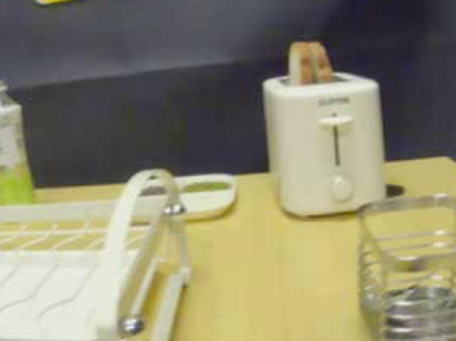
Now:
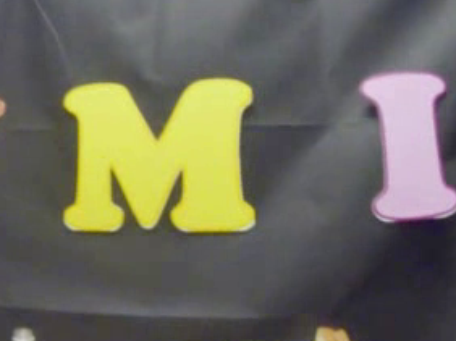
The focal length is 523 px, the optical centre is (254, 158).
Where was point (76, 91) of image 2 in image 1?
out of view
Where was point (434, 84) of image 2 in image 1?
out of view
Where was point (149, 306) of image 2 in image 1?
[123, 68]
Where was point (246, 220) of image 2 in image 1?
out of view
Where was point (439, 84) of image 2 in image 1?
out of view
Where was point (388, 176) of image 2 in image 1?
out of view
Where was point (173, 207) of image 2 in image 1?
out of view
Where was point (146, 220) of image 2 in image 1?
out of view
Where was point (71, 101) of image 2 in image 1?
out of view
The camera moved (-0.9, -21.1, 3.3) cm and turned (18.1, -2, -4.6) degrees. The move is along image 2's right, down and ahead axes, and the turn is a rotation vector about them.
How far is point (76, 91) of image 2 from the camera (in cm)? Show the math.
In image 1: out of view, so can't triangulate
Depth by eye: about 94.2 cm
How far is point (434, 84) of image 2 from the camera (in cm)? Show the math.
In image 1: out of view, so can't triangulate
Depth by eye: about 93.3 cm
